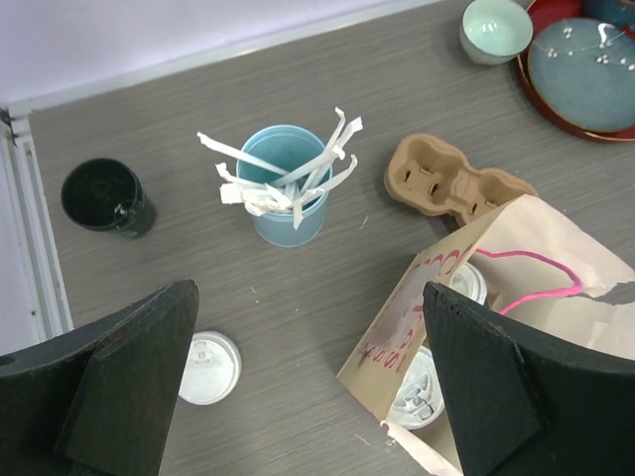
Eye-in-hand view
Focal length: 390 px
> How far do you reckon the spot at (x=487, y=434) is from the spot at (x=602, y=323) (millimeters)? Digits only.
319
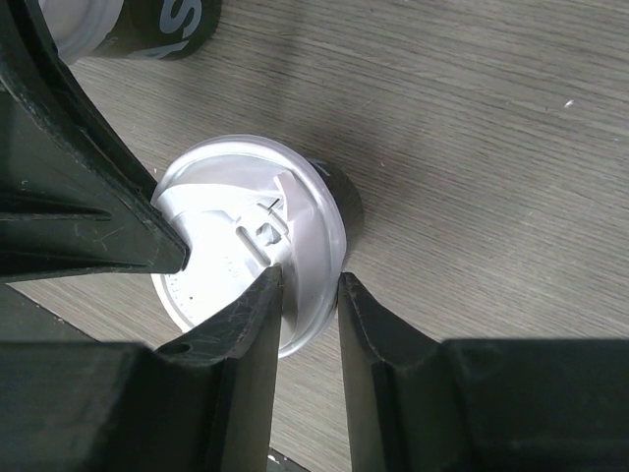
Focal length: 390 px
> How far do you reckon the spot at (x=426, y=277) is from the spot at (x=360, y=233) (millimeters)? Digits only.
46
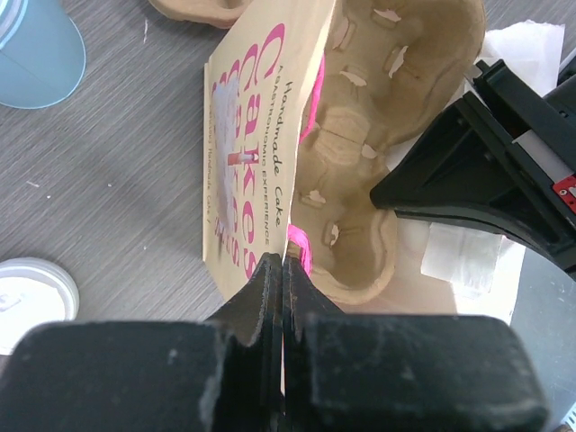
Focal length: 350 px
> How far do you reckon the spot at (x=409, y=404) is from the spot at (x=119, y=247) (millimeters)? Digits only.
383
